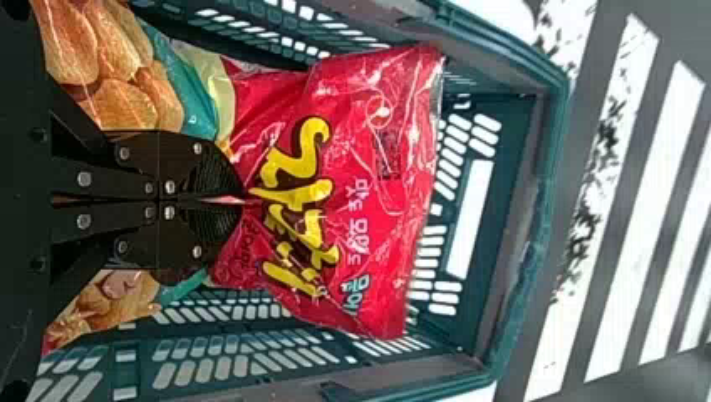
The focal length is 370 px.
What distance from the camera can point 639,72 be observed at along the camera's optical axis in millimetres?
2101

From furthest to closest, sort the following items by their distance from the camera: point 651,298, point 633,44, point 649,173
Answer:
point 651,298, point 649,173, point 633,44

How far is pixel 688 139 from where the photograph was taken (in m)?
2.66

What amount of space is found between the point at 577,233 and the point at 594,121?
635 mm

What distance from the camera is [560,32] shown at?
1654mm

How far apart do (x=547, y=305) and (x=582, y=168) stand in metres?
0.80

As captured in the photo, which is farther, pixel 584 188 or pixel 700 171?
pixel 700 171

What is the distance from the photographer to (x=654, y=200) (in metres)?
2.57

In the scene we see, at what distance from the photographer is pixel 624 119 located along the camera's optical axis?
6.939ft

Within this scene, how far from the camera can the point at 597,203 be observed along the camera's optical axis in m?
2.15

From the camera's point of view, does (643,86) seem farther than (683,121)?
No

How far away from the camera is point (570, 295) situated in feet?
7.18

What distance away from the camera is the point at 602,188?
214.2 cm

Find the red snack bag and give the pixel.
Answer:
(389, 268)

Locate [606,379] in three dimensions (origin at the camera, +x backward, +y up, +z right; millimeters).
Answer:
(-2746, -1378, 1910)

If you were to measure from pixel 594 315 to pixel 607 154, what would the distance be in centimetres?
109.9

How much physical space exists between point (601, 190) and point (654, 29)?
982 mm

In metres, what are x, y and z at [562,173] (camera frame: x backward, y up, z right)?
(-1.879, 0.135, 1.075)
